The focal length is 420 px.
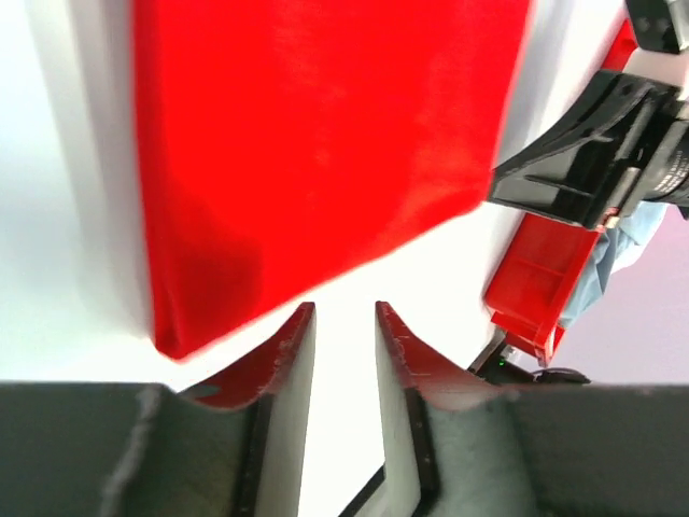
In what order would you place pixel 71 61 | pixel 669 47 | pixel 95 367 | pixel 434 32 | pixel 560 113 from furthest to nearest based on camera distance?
pixel 560 113, pixel 669 47, pixel 434 32, pixel 95 367, pixel 71 61

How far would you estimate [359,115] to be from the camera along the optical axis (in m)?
0.153

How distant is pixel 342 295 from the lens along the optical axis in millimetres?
215

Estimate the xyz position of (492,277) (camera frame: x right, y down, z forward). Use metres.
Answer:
(0.161, 0.023, 0.466)

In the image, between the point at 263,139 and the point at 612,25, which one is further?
the point at 612,25

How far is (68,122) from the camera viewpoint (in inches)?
3.69

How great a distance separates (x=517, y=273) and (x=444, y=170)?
10.96 inches

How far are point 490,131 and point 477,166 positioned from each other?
0.80 inches

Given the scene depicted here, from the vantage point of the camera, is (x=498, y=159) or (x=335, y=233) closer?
(x=335, y=233)

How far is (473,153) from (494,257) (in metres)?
0.230

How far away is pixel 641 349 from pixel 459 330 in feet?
1.901

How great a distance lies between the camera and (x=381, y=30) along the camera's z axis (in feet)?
0.474

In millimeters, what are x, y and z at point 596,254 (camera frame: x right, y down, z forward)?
(269, -2, 451)

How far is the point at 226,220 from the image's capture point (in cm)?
12.6

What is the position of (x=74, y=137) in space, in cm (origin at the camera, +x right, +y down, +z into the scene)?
(-6.2, -2.7, 9.6)

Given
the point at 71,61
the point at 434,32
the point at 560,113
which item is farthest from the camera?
the point at 560,113

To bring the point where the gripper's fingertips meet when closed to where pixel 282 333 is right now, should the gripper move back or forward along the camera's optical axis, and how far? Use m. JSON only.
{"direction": "back", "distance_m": 0.037}

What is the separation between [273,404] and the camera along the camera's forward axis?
0.075 meters

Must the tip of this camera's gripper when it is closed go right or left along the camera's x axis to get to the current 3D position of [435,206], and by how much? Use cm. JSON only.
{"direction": "right", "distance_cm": 5.0}

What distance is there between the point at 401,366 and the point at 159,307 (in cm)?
7.7

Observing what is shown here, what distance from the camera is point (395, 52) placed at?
15.4 cm

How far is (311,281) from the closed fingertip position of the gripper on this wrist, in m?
0.023

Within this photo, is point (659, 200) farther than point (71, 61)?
Yes

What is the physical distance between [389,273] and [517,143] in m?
0.194

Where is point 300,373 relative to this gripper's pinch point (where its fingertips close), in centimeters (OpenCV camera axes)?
(-1.1, 1.3, -3.7)

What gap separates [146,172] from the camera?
10.8 cm

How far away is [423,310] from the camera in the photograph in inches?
12.73
